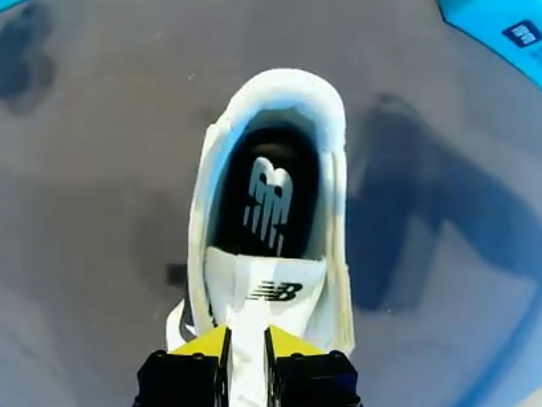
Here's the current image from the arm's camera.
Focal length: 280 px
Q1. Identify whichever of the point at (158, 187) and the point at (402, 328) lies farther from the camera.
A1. the point at (402, 328)

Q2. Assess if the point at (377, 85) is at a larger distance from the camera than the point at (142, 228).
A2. yes

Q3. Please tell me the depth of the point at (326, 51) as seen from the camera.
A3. 22.3 centimetres

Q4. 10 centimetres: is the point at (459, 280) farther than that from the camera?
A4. yes

